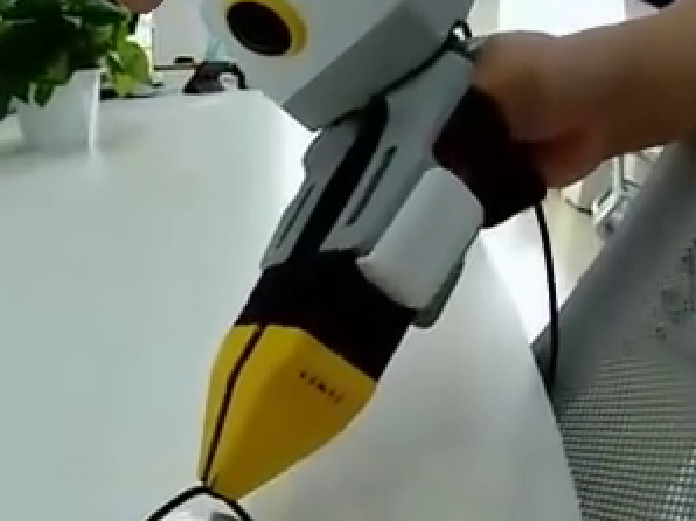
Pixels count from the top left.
Query: distance from camera to pixel (386, 386)? Tell me briefly.
Result: The depth of pixel (386, 386) is 225 mm.
Query: From this vantage point, how far off is pixel (561, 335)? Use a full sentence.
Result: As far as I can tell, pixel (561, 335) is 272 mm from the camera.
Query: Distance of pixel (50, 171) from the lens? Tell me briefly.
Result: The depth of pixel (50, 171) is 540 mm.
Query: How far off is pixel (379, 117) from pixel (94, 139)? Tell me briefly.
Result: The 3D distance between pixel (94, 139) and pixel (379, 117) comes to 744 mm.
Query: How much farther from the camera is pixel (94, 139) than pixel (379, 117)? Use a full sentence.
Result: Relative to the camera, pixel (94, 139) is deeper than pixel (379, 117) by 586 mm.
Query: What's the depth of pixel (624, 300) in this frame? Tell me briefly.
Result: Pixel (624, 300) sits 238 mm from the camera.
